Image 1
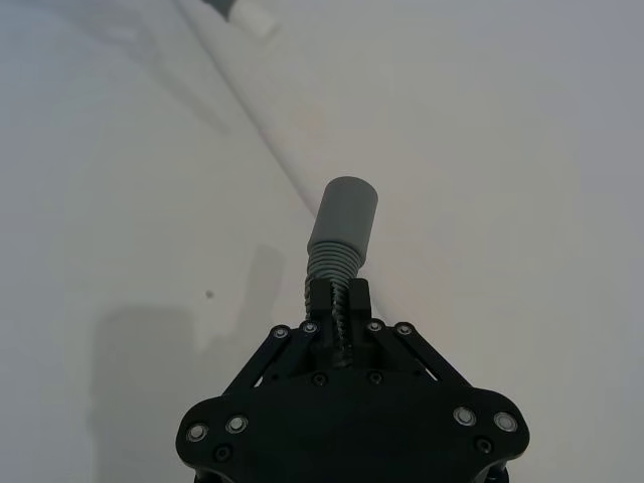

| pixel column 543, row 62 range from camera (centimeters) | 34 |
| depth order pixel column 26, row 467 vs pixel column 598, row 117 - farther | pixel column 598, row 117 |
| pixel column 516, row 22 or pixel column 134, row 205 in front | pixel column 134, row 205 |
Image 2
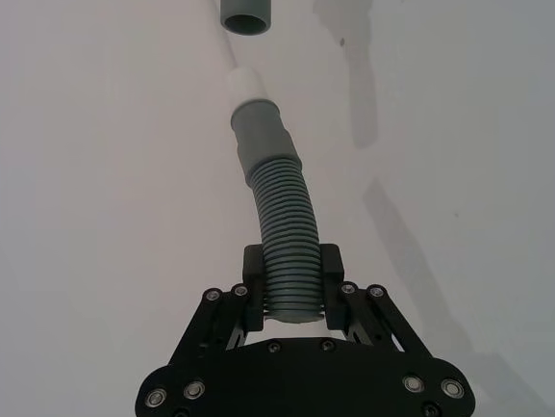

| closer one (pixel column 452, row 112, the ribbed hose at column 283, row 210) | ribbed hose at column 283, row 210 |
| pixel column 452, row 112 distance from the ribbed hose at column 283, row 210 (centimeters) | 12 |
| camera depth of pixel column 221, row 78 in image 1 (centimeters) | 40 |
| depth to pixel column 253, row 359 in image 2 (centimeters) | 9 |
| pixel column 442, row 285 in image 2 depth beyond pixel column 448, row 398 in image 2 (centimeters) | 14 |
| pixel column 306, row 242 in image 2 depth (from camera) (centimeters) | 15 |
